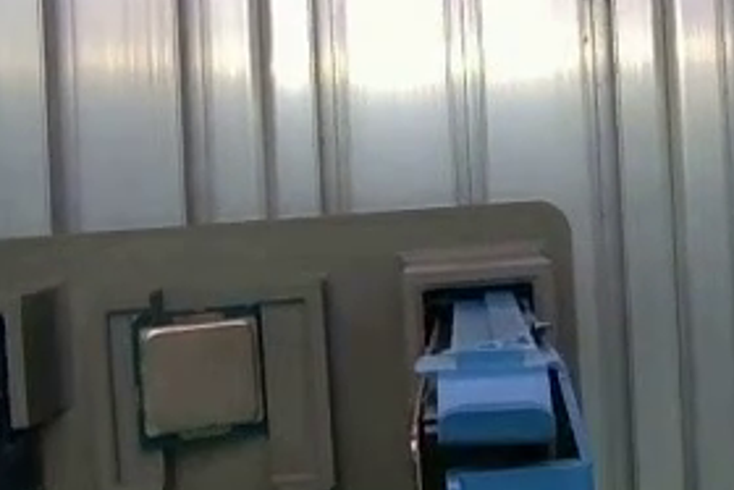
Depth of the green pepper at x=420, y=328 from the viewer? There isn't a green pepper in this view.
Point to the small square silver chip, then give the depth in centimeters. x=197, y=376, 28.7cm
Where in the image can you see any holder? x=323, y=268
